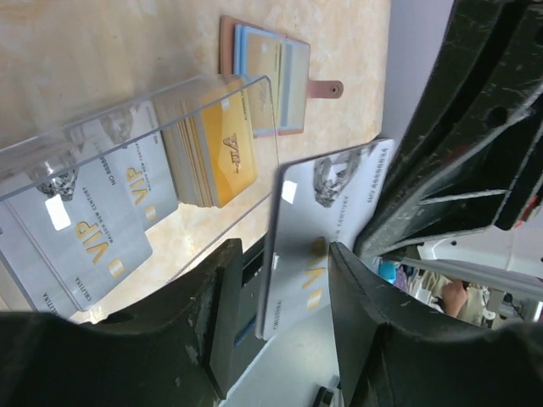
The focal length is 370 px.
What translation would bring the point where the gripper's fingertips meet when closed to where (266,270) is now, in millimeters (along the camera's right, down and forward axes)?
(-6, 5, -14)

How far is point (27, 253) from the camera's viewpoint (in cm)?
17.5

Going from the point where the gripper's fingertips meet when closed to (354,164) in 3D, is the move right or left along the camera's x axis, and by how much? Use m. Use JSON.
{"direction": "right", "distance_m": 0.025}

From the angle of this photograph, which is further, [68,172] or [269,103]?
[269,103]

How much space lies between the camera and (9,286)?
20.6 cm

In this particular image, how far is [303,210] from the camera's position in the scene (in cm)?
12.7

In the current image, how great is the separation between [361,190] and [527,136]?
0.08 meters

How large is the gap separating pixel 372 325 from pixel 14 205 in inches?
6.54

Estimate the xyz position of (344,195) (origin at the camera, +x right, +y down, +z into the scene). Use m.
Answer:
(0.028, -0.003, 0.138)

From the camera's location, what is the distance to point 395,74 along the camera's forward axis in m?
0.74

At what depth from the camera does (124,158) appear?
0.803ft

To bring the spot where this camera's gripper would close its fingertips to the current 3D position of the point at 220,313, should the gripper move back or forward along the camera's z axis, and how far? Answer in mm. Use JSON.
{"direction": "back", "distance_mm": 53}

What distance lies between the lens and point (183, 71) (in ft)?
0.93

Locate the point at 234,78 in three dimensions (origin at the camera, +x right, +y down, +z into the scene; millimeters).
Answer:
(-28, -97, 283)

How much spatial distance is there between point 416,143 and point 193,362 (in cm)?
13.3

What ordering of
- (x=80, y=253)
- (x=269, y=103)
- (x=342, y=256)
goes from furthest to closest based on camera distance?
(x=269, y=103), (x=80, y=253), (x=342, y=256)

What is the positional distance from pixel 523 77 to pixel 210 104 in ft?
0.54

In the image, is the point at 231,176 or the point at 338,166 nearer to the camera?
the point at 338,166

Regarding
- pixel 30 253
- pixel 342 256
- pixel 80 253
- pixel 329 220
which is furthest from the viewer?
pixel 80 253

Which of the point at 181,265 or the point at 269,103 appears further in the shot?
the point at 269,103

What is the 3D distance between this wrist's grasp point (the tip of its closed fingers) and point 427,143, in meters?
0.08

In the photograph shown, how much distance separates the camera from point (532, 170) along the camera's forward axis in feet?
0.53

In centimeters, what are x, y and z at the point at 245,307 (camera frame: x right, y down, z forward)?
(-3.0, 12.2, 43.2)

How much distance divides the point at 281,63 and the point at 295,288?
0.943 ft

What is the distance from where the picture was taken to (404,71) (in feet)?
2.41

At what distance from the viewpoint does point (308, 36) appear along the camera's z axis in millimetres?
430

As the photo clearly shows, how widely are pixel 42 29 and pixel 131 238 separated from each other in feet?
0.40
